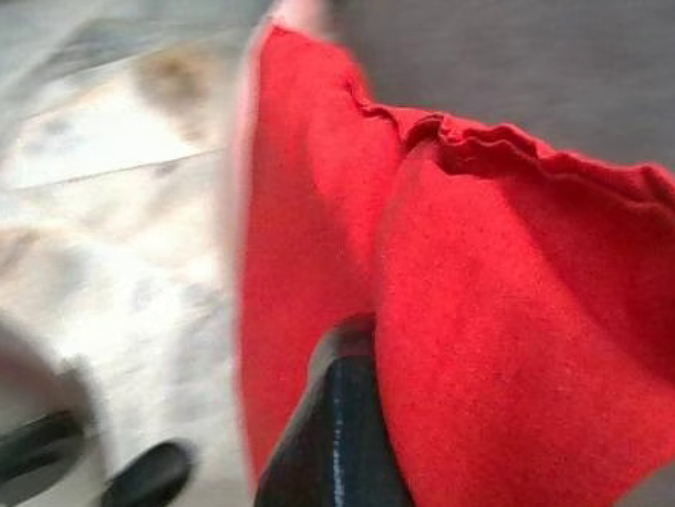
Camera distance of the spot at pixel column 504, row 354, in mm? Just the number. 61
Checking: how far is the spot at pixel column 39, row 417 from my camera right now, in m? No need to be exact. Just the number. 0.38
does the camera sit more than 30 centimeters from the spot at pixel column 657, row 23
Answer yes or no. yes
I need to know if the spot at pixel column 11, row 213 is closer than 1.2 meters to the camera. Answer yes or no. yes
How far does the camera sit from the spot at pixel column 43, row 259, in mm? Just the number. 896
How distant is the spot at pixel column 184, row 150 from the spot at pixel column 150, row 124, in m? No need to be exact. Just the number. 0.08
